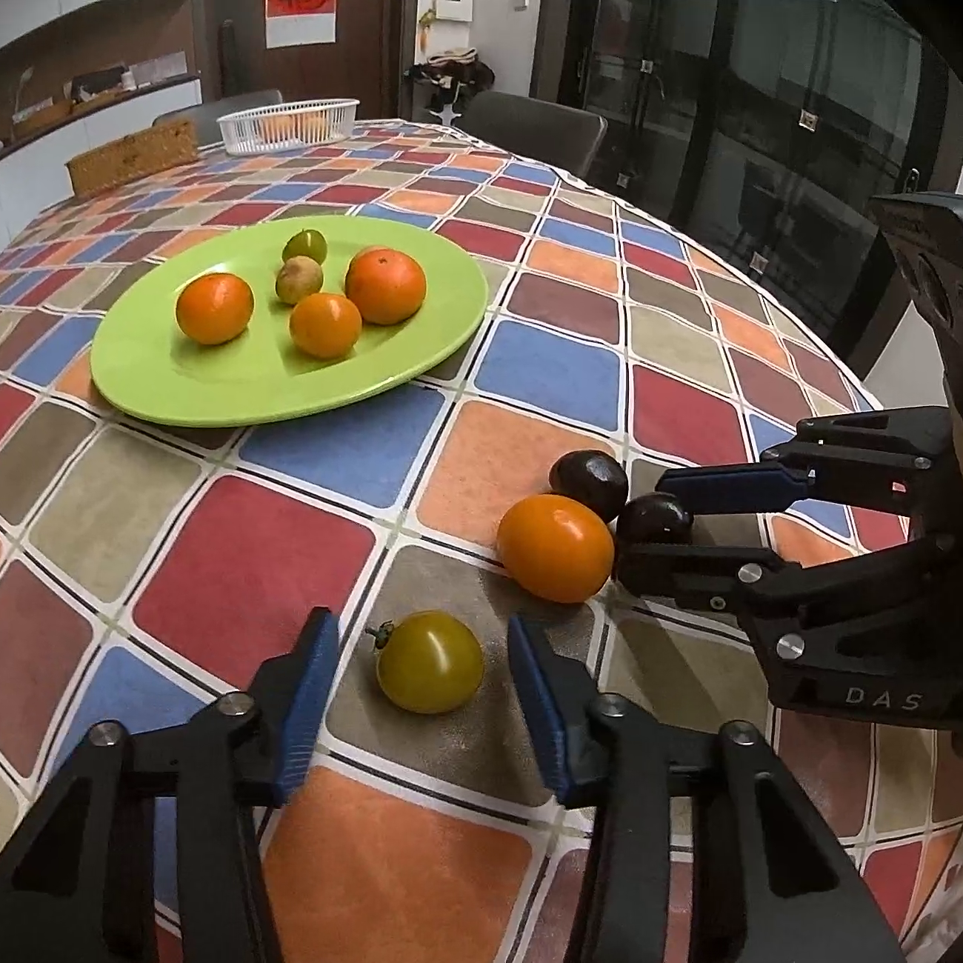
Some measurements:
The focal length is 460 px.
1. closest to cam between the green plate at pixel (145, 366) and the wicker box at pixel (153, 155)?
The green plate is nearer.
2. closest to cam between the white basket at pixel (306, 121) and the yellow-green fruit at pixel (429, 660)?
The yellow-green fruit is nearer.
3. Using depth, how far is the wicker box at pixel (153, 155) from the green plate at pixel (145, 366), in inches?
I'd say 29.4 in.
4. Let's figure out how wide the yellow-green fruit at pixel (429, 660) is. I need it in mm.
My estimate is 27 mm.
